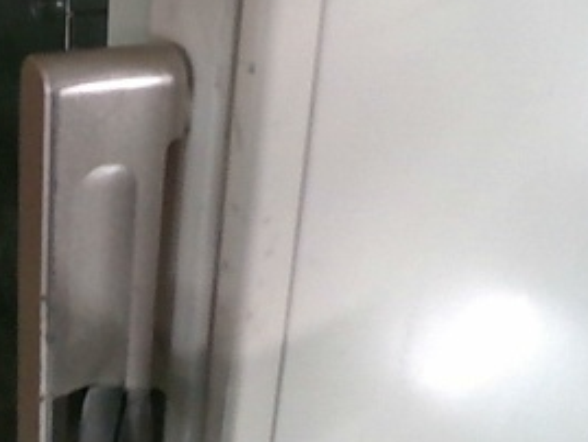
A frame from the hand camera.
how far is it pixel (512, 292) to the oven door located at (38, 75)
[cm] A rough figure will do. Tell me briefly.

Looks like 15 cm.

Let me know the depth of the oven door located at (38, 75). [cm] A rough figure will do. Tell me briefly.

Close to 12 cm.

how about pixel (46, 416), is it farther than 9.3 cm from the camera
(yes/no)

yes

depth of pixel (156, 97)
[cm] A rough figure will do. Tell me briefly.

Roughly 14 cm from the viewpoint.

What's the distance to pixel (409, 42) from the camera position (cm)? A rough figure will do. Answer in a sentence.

It's 16 cm away.

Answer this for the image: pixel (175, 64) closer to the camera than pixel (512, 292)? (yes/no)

yes

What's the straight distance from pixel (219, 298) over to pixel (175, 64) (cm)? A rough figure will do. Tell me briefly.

4 cm or so.

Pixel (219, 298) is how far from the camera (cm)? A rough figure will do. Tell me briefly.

Maybe 15 cm.

